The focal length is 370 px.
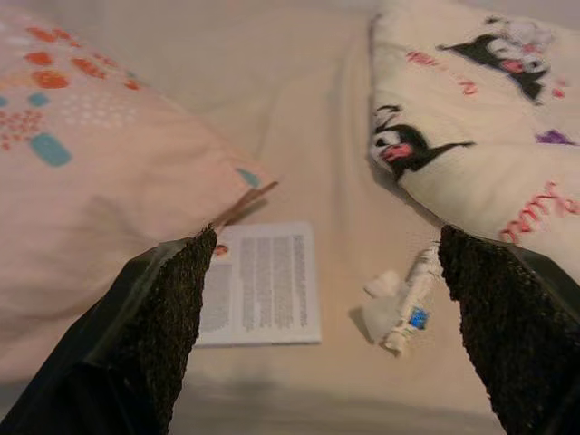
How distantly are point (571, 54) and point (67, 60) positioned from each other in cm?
92.0

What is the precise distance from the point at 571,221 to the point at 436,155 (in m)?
0.162

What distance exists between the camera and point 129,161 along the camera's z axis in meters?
0.364

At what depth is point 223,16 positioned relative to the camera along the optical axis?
2.696 ft

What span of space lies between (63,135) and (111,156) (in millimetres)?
47

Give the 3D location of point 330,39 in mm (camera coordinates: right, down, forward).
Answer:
(89, -388, 807)

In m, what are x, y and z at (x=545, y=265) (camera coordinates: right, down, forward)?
(0.052, 0.010, 0.074)

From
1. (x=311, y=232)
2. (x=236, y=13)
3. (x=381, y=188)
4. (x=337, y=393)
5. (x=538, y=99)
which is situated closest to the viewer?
(x=337, y=393)

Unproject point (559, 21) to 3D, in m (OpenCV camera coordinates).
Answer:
(0.618, -0.444, 0.835)

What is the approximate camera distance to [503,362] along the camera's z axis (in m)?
0.076

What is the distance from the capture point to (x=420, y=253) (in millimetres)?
465

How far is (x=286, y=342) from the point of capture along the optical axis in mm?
383

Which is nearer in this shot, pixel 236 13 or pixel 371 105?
pixel 371 105

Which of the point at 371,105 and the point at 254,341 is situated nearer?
the point at 254,341

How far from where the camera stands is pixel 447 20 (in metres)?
0.776

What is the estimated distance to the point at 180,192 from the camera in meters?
0.385

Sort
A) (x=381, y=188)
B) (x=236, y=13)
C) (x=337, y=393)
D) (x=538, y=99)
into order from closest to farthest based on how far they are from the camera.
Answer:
1. (x=337, y=393)
2. (x=381, y=188)
3. (x=538, y=99)
4. (x=236, y=13)

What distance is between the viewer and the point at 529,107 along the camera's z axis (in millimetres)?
626

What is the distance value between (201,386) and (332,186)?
0.307 metres

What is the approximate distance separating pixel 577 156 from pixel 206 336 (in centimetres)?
50.7

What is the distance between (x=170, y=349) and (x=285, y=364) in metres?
0.326

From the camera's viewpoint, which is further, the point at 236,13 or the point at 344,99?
the point at 236,13

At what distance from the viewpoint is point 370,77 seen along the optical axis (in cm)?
71.1
